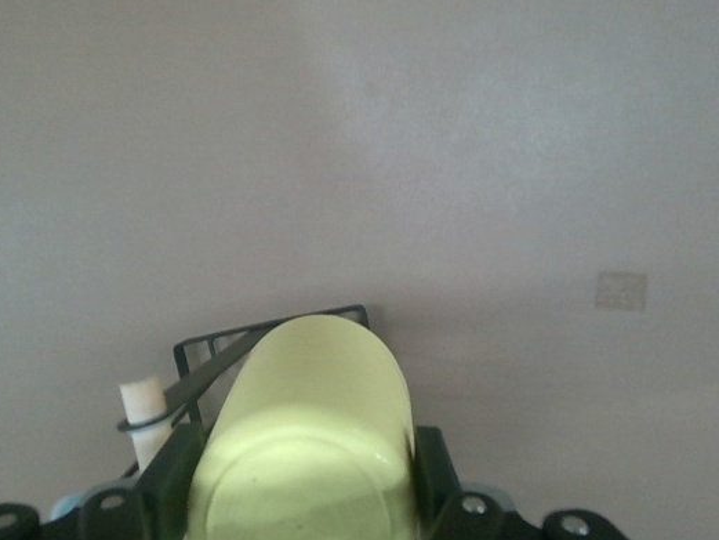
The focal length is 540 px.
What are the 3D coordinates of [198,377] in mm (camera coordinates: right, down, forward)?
(-84, 56, 277)

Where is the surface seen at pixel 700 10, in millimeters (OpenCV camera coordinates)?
(202, -154, 315)

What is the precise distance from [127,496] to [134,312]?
0.279 m

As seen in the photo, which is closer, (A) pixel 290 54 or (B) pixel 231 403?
(B) pixel 231 403

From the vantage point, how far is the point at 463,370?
349 mm

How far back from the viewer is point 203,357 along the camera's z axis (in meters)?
0.367

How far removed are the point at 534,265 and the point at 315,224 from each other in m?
0.143

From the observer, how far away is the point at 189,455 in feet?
0.462

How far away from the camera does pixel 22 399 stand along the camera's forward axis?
0.386m

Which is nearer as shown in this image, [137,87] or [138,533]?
[138,533]

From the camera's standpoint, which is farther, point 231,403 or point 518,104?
point 518,104

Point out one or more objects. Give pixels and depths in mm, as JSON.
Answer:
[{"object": "yellow cup", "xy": [316, 379], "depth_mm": 144}]

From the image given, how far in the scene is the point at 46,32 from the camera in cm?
35.9

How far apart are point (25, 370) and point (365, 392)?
0.346 metres

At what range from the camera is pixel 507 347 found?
0.345m

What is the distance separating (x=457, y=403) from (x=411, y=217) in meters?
0.125

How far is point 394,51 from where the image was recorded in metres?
0.336

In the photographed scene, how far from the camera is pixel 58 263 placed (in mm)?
374
